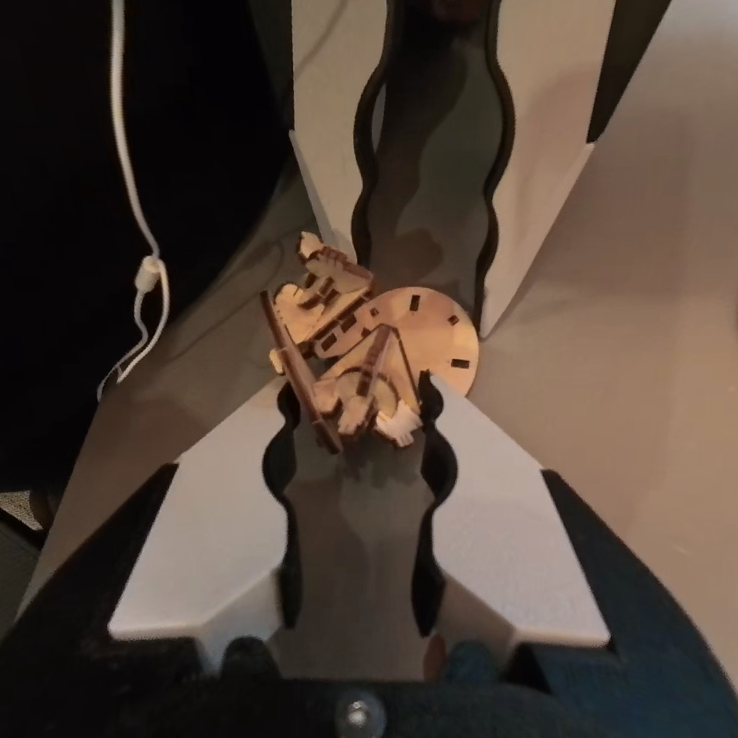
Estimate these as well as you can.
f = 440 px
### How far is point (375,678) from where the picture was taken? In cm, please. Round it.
15

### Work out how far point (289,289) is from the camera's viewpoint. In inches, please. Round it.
5

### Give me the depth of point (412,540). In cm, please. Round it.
16

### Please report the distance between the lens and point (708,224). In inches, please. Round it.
6

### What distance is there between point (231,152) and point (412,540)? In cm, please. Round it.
17

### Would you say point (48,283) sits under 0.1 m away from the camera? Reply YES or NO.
NO

